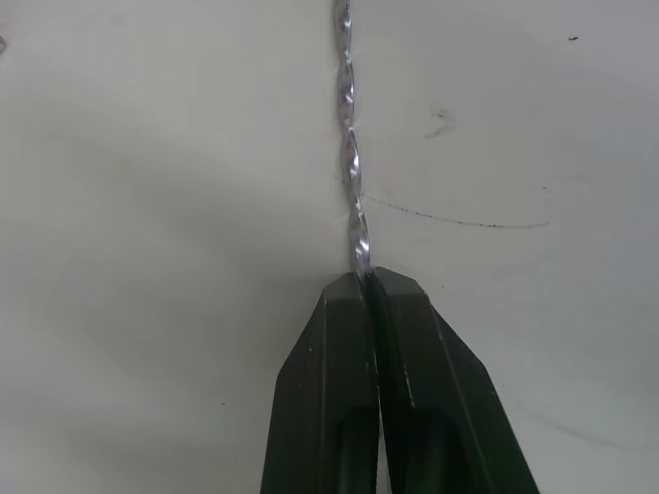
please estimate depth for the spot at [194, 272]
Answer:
The camera is 0.108 meters from the spot at [194, 272].
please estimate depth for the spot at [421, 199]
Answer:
The camera is 0.108 meters from the spot at [421, 199].
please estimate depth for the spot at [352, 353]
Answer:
The camera is 0.064 meters from the spot at [352, 353].
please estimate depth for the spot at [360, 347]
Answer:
The camera is 0.065 meters from the spot at [360, 347].
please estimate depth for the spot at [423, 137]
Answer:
The camera is 0.109 meters from the spot at [423, 137].
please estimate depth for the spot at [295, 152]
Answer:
The camera is 0.110 meters from the spot at [295, 152].
